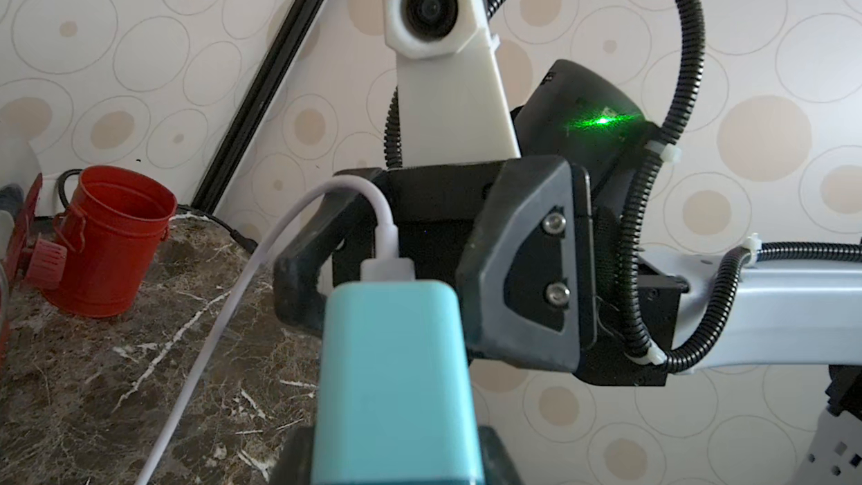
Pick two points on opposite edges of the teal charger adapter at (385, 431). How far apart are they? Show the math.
True size ~ 2.6 cm
Opposite edges: (313, 433), (477, 429)
Apparent size = sqrt((477 - 313)**2 + (433 - 429)**2) = 164 px
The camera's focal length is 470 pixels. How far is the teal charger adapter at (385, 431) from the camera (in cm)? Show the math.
Distance = focal length * true size / apparent size = 470 * 2.6 / 164 = 7.5 cm
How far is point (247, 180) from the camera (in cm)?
83.0
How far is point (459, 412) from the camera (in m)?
0.074
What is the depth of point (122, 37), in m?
0.546
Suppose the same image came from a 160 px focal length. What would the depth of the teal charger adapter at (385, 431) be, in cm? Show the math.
Distance = focal length * true size / apparent size = 160 * 2.6 / 164 = 2.5 cm
